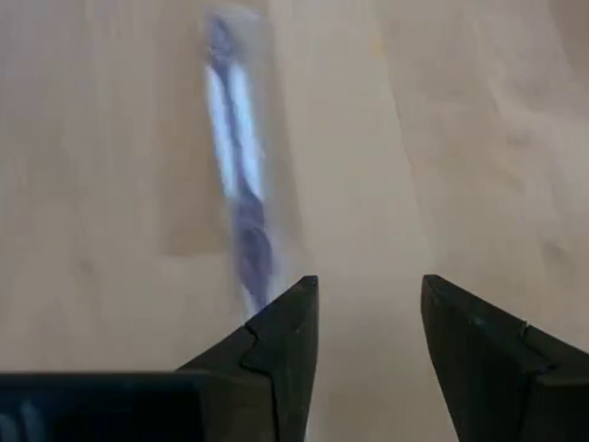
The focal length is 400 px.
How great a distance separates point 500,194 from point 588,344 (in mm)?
64

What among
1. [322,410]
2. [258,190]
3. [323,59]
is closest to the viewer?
[322,410]

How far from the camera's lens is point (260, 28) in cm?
16.7

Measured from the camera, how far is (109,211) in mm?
137

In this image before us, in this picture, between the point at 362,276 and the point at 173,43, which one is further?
the point at 173,43

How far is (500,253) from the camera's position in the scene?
14.3 centimetres

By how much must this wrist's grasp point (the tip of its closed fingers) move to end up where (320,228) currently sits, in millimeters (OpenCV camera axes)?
(-11, -16, 33)

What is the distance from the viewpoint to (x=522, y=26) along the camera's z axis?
0.183 meters

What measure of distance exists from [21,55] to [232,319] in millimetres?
123

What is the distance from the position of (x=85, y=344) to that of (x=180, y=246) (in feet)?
0.129

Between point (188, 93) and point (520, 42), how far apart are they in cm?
15.5

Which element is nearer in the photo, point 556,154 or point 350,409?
point 350,409

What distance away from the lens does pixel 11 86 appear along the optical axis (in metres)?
0.148

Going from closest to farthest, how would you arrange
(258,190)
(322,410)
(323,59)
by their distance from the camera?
1. (322,410)
2. (258,190)
3. (323,59)

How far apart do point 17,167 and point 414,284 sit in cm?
13.9

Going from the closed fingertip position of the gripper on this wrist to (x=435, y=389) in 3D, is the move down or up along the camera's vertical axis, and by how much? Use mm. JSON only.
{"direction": "down", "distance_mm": 36}

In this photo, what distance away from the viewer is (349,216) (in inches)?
5.63

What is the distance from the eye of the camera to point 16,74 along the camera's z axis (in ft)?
0.493

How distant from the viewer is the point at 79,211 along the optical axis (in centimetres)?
13.6

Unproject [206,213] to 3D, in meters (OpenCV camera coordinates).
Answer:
(-0.030, -0.003, 0.139)

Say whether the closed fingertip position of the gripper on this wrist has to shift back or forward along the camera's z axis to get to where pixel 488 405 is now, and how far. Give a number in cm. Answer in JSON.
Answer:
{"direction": "back", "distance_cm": 4.1}

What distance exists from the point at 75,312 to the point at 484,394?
4.55 inches

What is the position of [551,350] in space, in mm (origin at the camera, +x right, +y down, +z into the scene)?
(42, 21, 60)

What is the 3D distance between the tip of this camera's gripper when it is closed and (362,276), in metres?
0.029

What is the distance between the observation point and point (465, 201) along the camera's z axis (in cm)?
14.9

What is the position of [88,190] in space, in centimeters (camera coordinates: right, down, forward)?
(-6.8, -1.0, 13.8)
